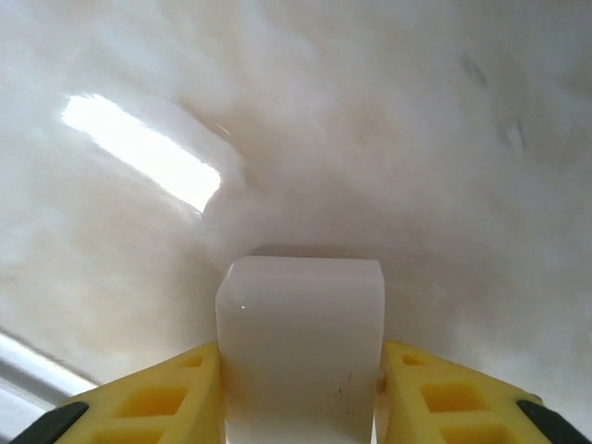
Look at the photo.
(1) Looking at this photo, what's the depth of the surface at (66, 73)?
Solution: I'd say 7.8 cm.
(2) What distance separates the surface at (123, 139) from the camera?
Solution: About 8.2 cm from the camera.
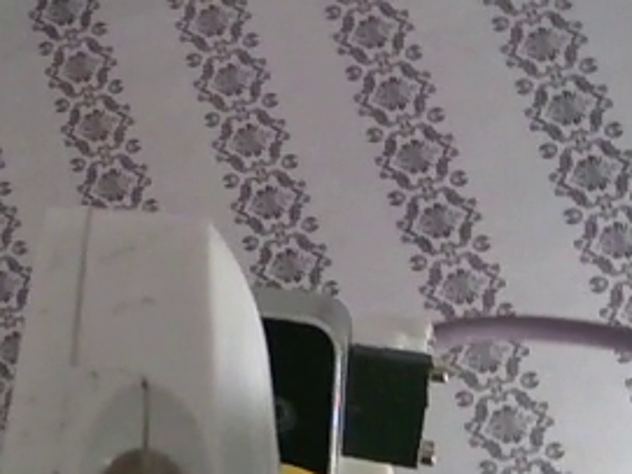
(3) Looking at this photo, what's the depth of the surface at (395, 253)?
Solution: I'd say 83.0 cm.
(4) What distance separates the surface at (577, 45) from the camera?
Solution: About 83.4 cm from the camera.
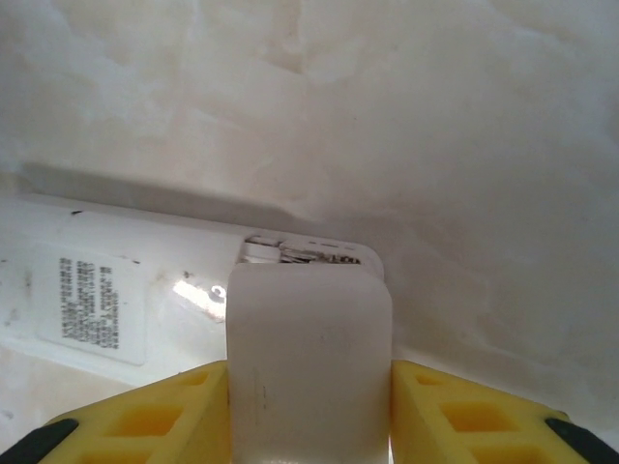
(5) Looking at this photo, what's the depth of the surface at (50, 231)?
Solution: I'd say 11.1 cm.
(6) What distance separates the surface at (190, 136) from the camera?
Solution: About 11.4 cm from the camera.
